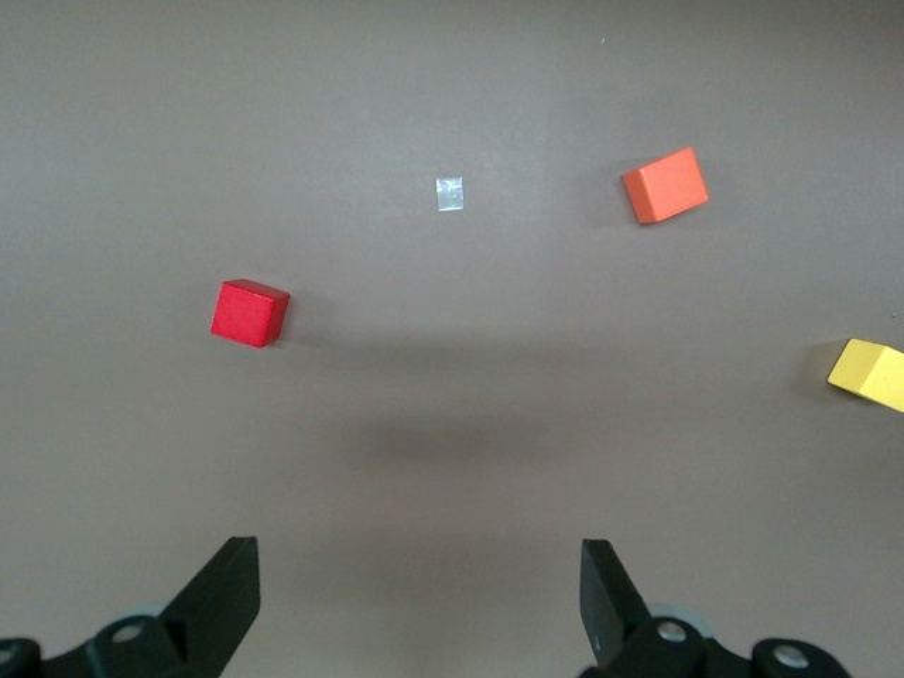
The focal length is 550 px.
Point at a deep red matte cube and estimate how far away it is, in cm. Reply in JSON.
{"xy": [249, 314], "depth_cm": 48.7}
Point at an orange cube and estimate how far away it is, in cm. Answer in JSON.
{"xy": [667, 187], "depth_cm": 47.5}
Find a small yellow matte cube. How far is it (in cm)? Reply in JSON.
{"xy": [867, 370], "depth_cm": 51.3}
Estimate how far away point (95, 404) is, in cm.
55.2
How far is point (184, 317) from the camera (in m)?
0.54
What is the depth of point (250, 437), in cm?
56.0
